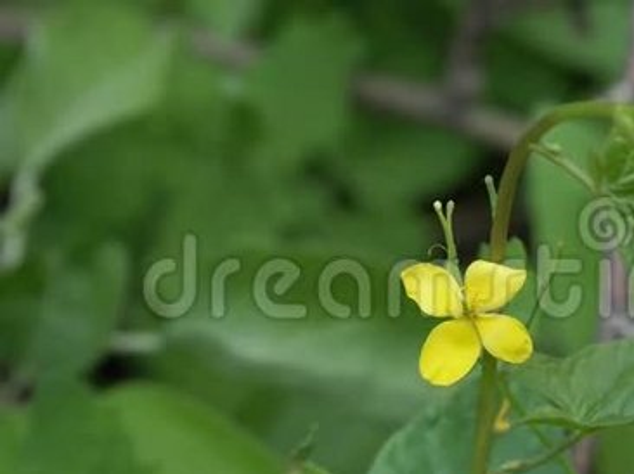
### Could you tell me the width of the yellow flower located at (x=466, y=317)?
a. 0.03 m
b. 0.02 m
b

